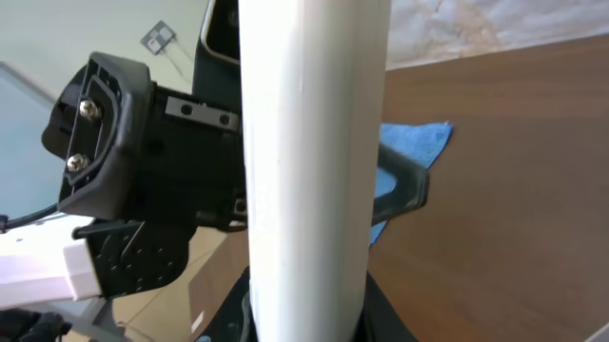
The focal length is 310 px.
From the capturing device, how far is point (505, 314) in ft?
0.96

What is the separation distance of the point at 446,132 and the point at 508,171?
13.2 centimetres

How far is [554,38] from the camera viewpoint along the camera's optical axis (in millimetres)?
468

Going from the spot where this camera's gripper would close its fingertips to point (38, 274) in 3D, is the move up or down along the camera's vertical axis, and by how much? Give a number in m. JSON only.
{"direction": "down", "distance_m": 0.042}

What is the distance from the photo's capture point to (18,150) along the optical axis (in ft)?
4.36

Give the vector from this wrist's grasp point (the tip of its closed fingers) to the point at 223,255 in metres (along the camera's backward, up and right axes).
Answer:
(-0.746, -0.193, -0.214)

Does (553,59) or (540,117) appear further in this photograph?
(553,59)

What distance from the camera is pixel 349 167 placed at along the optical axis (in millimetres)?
54

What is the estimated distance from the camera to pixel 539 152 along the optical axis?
0.37m

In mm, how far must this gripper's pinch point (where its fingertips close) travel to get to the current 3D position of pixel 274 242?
47

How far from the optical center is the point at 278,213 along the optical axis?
2.16 inches

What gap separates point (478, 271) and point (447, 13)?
1.524 feet

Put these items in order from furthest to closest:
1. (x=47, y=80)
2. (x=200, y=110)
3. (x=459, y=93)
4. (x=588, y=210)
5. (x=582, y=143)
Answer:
(x=47, y=80) → (x=459, y=93) → (x=582, y=143) → (x=588, y=210) → (x=200, y=110)

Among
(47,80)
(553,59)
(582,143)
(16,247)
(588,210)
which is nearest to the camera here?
(16,247)

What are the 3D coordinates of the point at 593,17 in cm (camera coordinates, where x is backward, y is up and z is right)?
(-41.5, 20.8, 38.9)

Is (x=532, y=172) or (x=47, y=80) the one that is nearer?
(x=532, y=172)

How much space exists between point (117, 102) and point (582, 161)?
0.43 meters

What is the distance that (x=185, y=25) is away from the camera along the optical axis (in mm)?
1452

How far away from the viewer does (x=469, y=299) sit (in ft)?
1.06

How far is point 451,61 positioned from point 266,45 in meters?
0.70

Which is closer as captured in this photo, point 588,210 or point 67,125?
point 67,125

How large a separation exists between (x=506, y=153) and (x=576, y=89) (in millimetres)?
112

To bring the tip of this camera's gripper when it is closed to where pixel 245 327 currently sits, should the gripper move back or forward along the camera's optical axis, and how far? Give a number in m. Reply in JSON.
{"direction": "back", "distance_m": 0.030}

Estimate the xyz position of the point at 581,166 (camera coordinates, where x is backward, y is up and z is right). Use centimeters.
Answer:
(-32.7, 0.7, 29.6)

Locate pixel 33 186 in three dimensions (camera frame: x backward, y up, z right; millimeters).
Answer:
(-1372, -61, -1191)

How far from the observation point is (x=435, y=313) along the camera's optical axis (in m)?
0.34

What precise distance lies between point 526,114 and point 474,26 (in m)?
0.22
